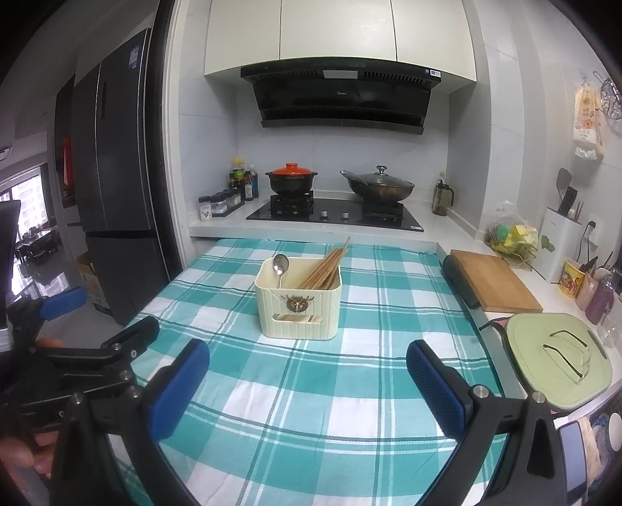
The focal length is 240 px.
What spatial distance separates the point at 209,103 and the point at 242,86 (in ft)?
1.19

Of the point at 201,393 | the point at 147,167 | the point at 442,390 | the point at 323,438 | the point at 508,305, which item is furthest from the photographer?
the point at 147,167

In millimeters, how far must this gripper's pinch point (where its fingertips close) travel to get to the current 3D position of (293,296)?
290

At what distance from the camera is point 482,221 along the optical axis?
0.78m

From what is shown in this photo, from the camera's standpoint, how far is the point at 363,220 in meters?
0.97

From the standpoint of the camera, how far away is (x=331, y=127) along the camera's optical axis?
3.788 ft

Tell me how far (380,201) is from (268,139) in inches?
30.00

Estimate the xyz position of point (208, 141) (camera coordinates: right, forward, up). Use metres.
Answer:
(-0.478, 0.971, 0.620)

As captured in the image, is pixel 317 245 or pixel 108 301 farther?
pixel 108 301

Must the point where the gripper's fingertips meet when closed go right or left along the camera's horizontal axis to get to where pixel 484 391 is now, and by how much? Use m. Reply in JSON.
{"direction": "right", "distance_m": 0.069}

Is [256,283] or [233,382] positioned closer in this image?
[233,382]

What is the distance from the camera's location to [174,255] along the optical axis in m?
0.95

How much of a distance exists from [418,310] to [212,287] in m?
0.55

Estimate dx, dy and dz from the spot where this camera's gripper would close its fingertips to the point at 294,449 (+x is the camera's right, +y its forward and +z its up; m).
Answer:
(-0.019, 0.140, -0.219)

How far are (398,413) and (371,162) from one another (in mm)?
1241

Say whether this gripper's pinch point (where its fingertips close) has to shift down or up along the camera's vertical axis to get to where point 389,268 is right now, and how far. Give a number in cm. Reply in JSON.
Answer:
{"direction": "up", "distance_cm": 4.0}

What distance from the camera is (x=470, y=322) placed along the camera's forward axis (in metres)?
0.49

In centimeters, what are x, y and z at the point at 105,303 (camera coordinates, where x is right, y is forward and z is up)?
(-166.8, 145.2, -28.2)

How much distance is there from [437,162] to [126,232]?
1.74 meters

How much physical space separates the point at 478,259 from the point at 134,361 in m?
0.96

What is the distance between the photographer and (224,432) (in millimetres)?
286

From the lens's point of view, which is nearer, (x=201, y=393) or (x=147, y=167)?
(x=201, y=393)

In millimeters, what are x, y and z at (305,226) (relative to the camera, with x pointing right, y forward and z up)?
(-5, 900, 162)

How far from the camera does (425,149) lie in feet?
3.62

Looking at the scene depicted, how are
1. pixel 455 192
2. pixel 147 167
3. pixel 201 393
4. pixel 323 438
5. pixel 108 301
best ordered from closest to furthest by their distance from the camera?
pixel 323 438 → pixel 201 393 → pixel 147 167 → pixel 455 192 → pixel 108 301

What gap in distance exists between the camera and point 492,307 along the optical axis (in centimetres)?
41.5

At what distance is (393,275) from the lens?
27.04 inches
